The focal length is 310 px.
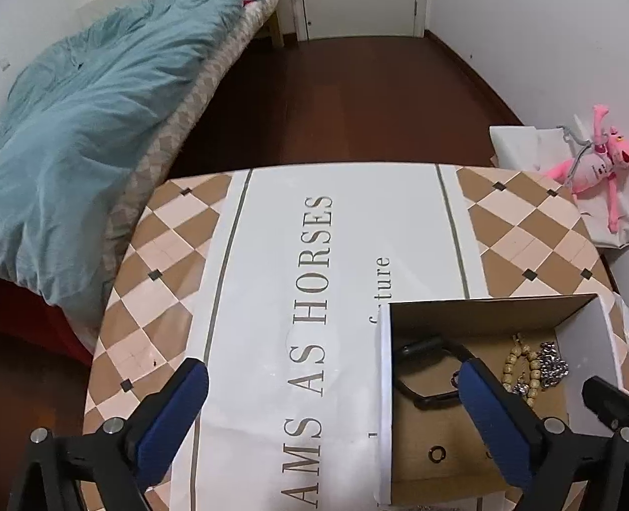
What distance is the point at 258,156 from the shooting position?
3.614ft

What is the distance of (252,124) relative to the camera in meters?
1.230

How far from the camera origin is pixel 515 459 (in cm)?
5.6

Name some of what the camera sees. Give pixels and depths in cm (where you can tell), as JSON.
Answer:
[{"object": "dark reddish-brown wooden floor", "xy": [355, 96], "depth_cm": 128.7}, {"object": "rumpled teal duvet", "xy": [74, 142]}, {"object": "bed", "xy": [209, 81], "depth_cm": 64.2}]

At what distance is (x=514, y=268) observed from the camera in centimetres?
25.6

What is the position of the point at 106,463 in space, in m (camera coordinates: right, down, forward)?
(-0.050, 0.048, 0.047)

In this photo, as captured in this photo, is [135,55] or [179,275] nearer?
[179,275]

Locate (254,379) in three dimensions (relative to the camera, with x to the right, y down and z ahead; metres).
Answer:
(-0.050, 0.099, 0.231)

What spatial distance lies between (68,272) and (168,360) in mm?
166

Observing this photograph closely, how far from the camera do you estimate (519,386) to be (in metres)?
0.191

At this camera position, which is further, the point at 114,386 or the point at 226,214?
the point at 226,214

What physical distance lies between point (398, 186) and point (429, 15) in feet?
7.349

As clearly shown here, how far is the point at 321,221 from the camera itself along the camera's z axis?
0.311m

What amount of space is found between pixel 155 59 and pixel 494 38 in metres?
1.391

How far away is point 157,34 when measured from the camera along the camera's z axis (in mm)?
551

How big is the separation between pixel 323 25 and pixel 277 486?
2439mm

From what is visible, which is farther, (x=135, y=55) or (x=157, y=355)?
(x=135, y=55)

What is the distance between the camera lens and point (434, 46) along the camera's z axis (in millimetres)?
1693
